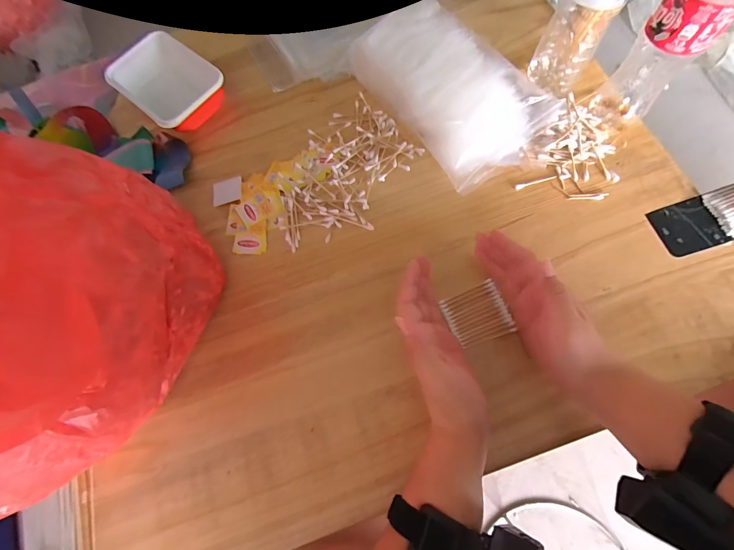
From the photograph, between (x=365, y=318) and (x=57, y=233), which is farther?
(x=365, y=318)

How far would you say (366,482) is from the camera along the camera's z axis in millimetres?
338

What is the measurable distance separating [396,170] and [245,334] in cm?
27.8

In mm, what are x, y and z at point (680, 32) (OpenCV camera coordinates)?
(286, -221, 301)

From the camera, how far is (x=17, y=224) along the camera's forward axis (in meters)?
0.226

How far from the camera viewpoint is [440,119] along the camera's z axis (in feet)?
1.321

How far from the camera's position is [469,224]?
411 mm

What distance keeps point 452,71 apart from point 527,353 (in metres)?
0.345

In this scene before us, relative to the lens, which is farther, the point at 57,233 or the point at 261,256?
the point at 261,256

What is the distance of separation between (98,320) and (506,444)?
1.298 ft

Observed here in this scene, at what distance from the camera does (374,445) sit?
346mm

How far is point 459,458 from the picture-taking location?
0.880ft

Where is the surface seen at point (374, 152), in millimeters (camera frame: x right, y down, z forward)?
(10, -163, 437)

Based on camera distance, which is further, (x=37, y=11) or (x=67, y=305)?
(x=37, y=11)

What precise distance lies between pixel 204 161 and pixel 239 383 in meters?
0.311

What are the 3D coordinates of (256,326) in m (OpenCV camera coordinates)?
(-0.132, 0.062, 0.394)

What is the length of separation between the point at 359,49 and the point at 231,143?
220 millimetres

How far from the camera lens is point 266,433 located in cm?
36.7

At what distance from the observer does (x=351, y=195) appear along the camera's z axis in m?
0.423

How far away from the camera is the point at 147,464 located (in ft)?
1.220

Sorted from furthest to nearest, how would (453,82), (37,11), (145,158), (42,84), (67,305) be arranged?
(37,11), (42,84), (145,158), (453,82), (67,305)

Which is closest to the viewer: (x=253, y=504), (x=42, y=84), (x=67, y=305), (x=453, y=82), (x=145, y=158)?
(x=67, y=305)

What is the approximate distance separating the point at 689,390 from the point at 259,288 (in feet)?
1.561
